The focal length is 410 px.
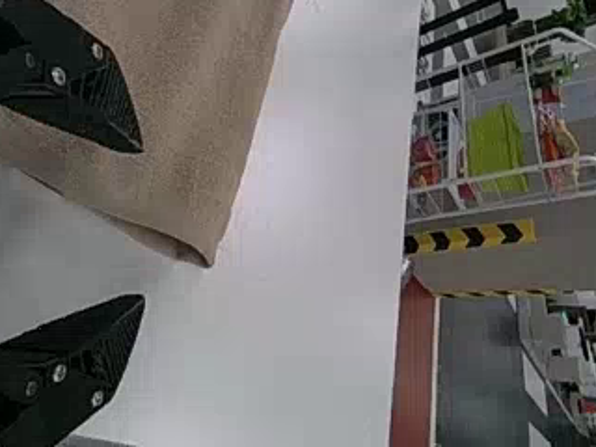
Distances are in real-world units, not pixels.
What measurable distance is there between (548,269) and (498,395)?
2633 millimetres

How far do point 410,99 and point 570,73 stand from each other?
154.3 centimetres

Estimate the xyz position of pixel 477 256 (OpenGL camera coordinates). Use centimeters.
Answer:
(107.6, -19.5, -243.5)

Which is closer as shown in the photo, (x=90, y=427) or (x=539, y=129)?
(x=90, y=427)

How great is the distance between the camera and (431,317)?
119.29 inches

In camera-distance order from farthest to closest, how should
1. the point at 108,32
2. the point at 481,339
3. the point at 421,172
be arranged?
the point at 481,339
the point at 421,172
the point at 108,32

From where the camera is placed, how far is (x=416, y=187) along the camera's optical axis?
189.2 cm

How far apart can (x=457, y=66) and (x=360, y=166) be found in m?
1.827

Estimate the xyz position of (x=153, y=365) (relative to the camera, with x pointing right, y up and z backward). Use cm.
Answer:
(-8.9, -8.8, -24.8)

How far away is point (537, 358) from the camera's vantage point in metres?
6.644

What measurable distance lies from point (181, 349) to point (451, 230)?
7.549 ft

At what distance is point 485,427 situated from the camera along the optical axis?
380.2 centimetres

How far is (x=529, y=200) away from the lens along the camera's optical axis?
175.2 cm

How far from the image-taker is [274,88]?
0.397m

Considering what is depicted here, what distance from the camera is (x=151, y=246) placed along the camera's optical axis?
259 millimetres

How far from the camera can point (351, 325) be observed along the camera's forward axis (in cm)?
44.3

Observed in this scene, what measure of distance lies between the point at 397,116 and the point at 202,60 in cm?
43.6

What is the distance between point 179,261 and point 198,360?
69 millimetres

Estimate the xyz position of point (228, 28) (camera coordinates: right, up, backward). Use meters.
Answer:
(-0.058, 0.160, -0.329)

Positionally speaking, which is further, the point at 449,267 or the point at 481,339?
the point at 481,339

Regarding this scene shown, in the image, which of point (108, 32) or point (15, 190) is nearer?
point (15, 190)

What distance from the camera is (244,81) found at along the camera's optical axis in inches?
13.08

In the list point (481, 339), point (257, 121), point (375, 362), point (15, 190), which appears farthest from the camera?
point (481, 339)
